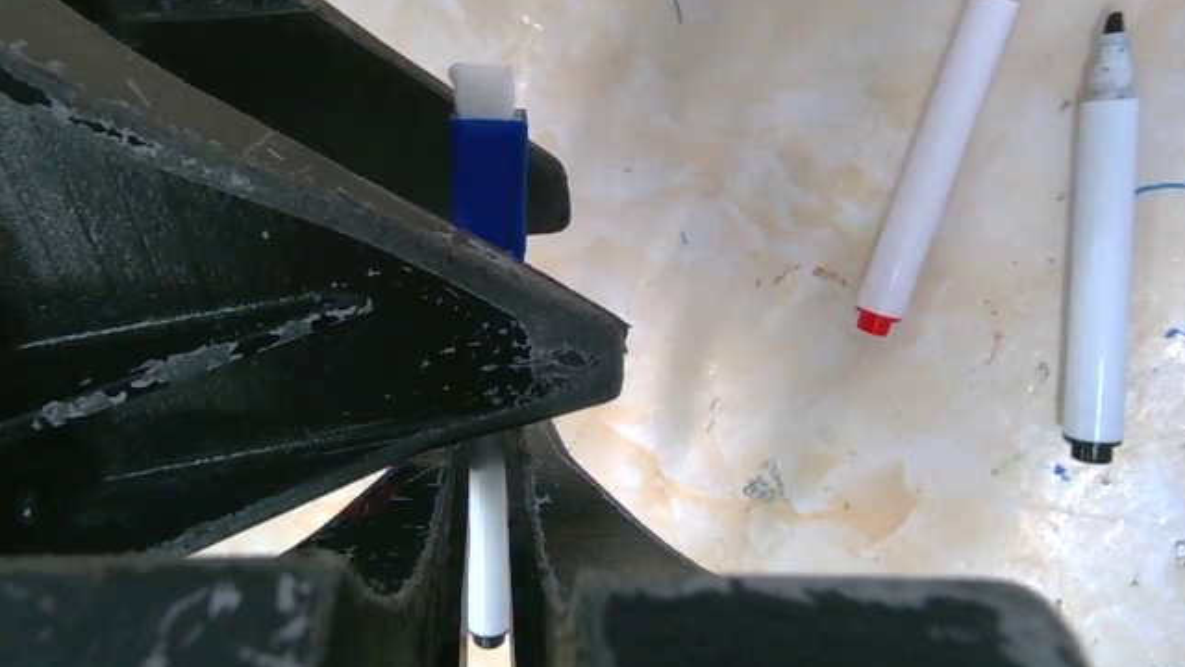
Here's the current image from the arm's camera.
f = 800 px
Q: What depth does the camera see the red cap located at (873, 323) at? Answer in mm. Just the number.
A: 174
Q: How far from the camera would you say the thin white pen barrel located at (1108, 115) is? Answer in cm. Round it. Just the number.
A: 15
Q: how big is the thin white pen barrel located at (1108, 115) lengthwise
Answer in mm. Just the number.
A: 66
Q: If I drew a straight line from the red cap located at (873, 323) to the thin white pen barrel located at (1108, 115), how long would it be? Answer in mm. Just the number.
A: 58
